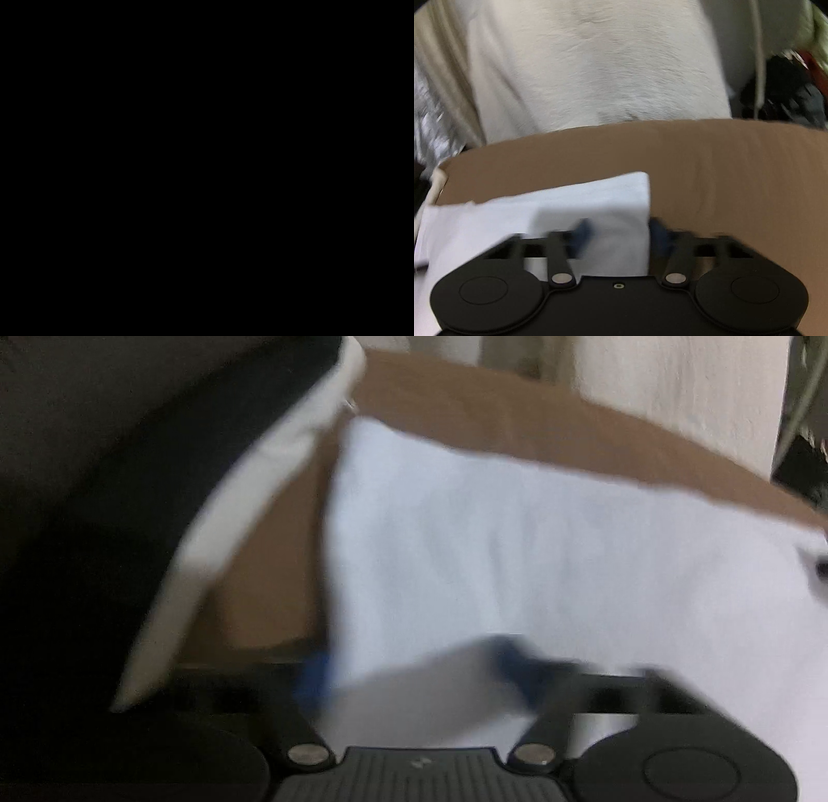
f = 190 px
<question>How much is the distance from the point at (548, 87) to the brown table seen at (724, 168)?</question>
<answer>38.8 centimetres</answer>
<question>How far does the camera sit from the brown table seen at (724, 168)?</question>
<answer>15.2 centimetres</answer>
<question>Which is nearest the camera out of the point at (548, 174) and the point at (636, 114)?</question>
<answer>The point at (548, 174)</answer>
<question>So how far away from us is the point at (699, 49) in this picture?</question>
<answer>29.2 centimetres</answer>
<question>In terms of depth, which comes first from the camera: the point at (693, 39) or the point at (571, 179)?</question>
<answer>The point at (571, 179)</answer>
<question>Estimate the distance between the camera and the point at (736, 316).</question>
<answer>3.7 centimetres</answer>
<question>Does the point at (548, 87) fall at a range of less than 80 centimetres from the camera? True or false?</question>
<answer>True</answer>
